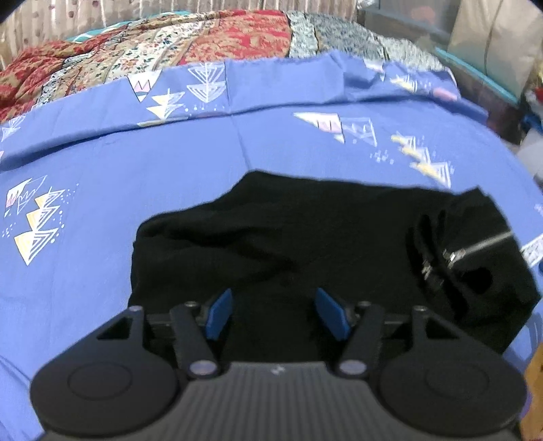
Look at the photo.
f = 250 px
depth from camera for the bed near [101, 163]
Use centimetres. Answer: around 31.6cm
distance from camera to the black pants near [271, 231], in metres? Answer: around 0.195m
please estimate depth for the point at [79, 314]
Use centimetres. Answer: around 18.0cm
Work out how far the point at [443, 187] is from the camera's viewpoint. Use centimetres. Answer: around 31.0cm
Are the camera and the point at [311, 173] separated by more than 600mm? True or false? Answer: false
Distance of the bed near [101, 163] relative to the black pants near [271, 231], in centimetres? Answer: around 31.8cm
